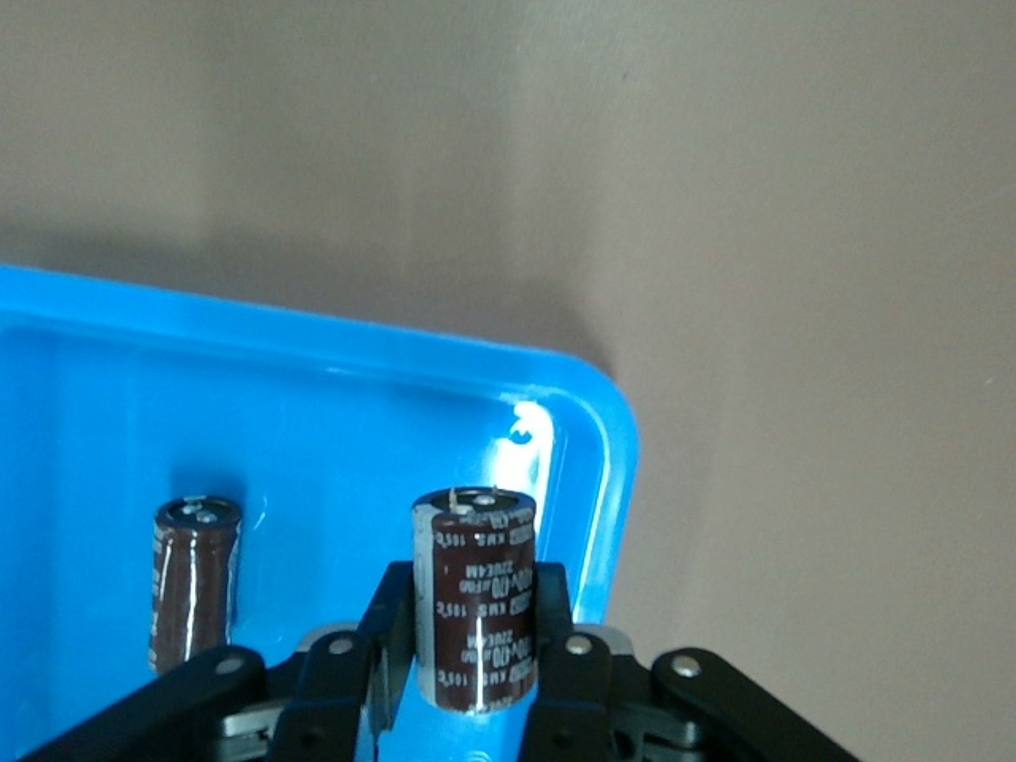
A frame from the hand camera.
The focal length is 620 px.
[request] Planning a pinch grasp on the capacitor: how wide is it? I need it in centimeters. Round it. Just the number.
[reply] 3
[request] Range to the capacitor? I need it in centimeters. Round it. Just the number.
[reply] 13
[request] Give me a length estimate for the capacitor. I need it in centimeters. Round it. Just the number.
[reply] 5
